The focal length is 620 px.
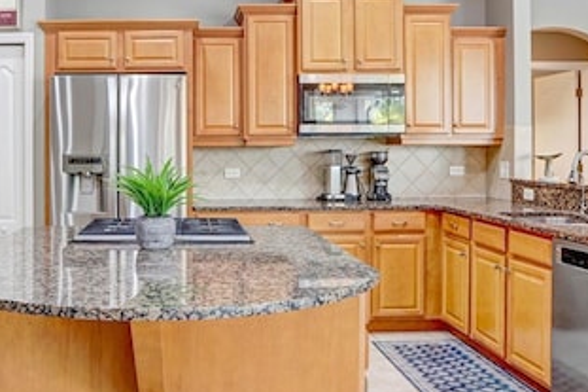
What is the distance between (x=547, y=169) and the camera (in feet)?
15.1

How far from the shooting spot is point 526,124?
4802 millimetres

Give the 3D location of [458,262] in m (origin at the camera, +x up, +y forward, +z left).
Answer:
(-0.42, 4.34, -1.06)

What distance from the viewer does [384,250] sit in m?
4.50

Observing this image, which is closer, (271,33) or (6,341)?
(6,341)

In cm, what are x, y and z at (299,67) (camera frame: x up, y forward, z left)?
(93, 449, -3)

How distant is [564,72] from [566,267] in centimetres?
473

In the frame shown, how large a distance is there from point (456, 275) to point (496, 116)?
1318 mm

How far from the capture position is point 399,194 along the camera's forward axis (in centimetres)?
513

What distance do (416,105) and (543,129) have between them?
335cm

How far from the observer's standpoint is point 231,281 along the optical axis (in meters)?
1.73

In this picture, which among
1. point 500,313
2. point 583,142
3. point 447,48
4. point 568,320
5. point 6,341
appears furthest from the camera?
point 583,142

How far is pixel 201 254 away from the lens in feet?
6.98

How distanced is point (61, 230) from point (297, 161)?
2482 mm

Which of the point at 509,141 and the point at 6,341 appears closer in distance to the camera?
the point at 6,341

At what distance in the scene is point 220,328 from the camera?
1921 millimetres

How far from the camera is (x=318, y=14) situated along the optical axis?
4.46 m

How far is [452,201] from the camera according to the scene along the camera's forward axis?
192 inches

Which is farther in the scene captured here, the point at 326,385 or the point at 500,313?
the point at 500,313

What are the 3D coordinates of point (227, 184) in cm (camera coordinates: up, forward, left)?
(9, 489, 53)

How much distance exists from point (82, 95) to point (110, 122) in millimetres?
261

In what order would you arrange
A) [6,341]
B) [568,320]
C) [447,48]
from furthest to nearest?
[447,48] > [568,320] > [6,341]

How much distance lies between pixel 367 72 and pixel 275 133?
2.60 feet
